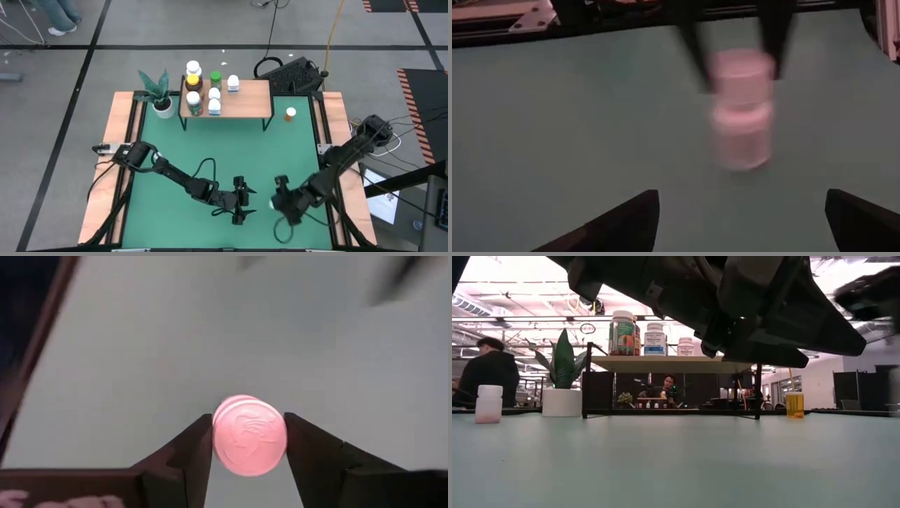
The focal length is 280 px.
**Question:** how much further does the gripper need to advance to be level with the pale pink medicine bottle at (740, 113)
Use a full sentence.
**Answer:** The pale pink medicine bottle at (740, 113) lies ahead of the gripper tips, along the gripper axis, by 7.5 centimetres.

**Question:** aligned with the pale pink medicine bottle at (740, 113) within 1 centimetre? Write 1 for yes and 0 for no.
**Answer:** 0

